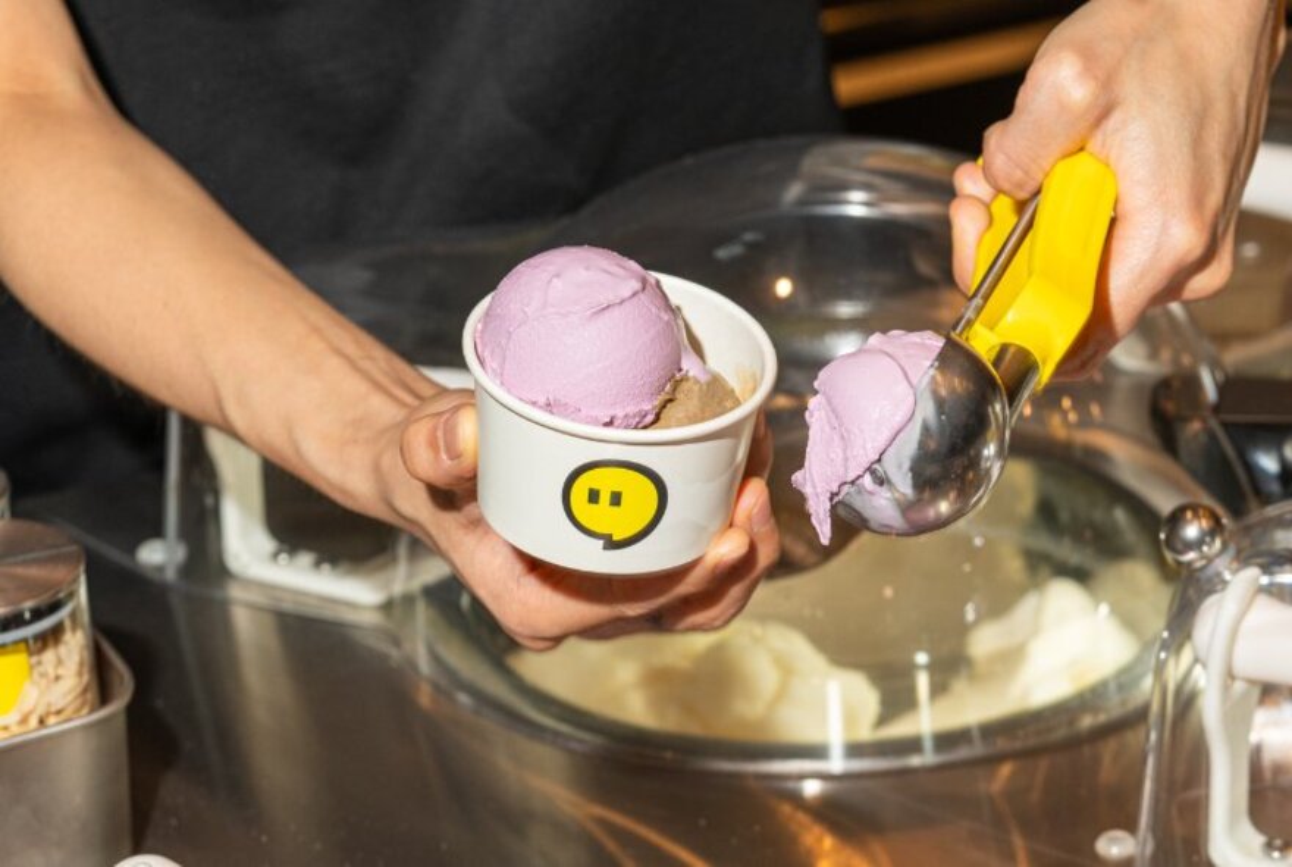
### Estimate how far from the lens point (667, 544) is.
914mm

### What's the camera's distance to the ice cream scoop near (994, 354)?
914mm

### Does point (570, 326) sit beyond the 420mm mark from the camera? Answer yes or no.
yes

### Say how far the white paper cup near (621, 466) is from point (667, 544).
43mm

### distance from camera to the white paper cup near (621, 466)?
881mm

### How far away does point (502, 673) sit from the point where this was shot?
1201mm

### I'm checking: point (940, 666) further than 700mm from the camera? Answer yes or no.
yes

